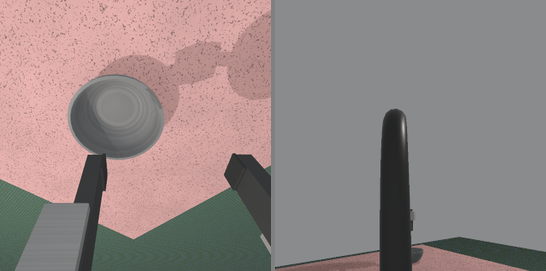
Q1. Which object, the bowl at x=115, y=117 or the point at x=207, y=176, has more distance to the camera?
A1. It would be the point at x=207, y=176.

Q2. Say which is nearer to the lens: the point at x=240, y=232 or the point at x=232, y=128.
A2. The nearer one is the point at x=232, y=128.

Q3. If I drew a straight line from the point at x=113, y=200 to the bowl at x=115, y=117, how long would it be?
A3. My estimate is 17.2 centimetres.

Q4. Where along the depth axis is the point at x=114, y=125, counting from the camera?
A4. It's roughly 22.7 centimetres from the lens.

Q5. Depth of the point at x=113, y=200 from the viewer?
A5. It's roughly 32.0 centimetres from the lens.

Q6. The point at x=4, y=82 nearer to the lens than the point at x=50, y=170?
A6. yes

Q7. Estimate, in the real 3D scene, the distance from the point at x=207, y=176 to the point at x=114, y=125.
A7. It comes to 17.7 centimetres.

